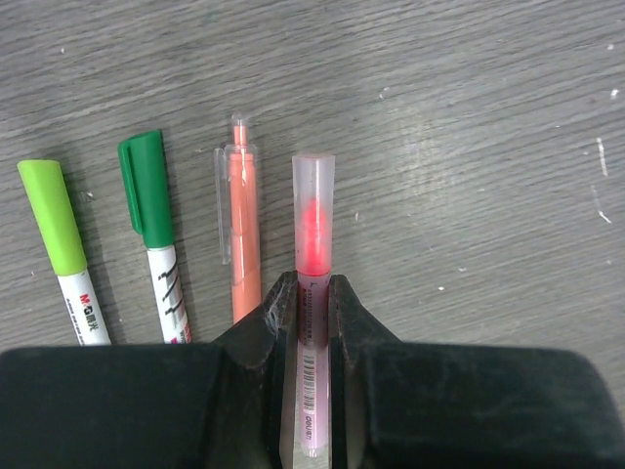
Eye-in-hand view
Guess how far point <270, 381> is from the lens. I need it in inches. Approximately 2.9 in.
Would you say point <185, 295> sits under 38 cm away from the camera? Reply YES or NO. YES
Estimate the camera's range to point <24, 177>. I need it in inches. The depth is 5.0 in.
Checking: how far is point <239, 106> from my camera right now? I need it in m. 0.139 m, roughly.
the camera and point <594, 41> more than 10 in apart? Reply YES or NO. NO
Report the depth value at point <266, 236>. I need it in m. That's 0.153 m.
